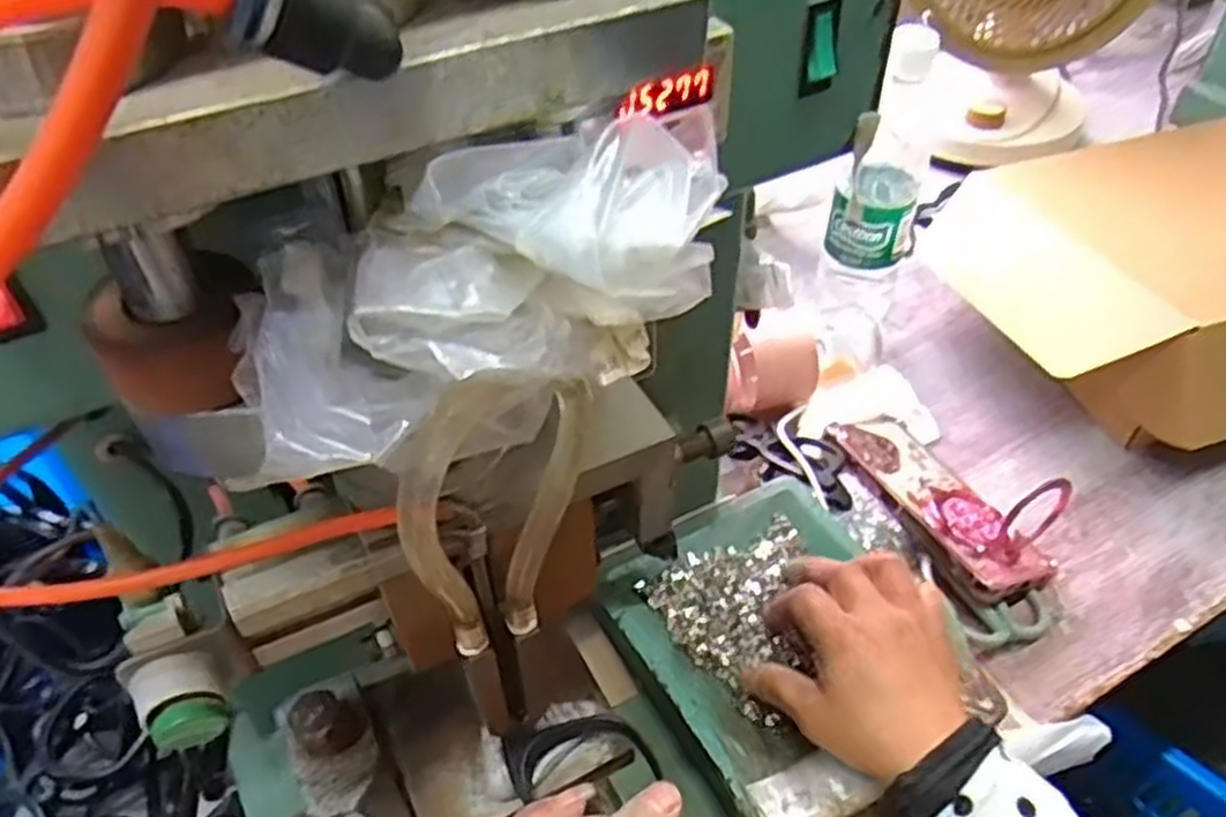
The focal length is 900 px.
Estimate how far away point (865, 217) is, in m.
0.69
